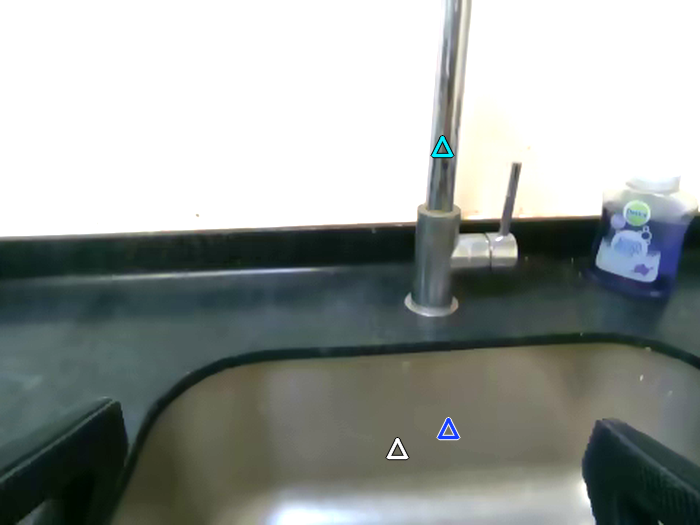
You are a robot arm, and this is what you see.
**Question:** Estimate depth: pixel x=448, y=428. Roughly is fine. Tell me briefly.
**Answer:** About 0.39 m.

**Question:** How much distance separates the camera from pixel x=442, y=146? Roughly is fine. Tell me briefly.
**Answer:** Looks like 0.37 m.

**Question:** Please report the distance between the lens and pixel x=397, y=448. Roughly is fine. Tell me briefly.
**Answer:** 0.38 m or so.

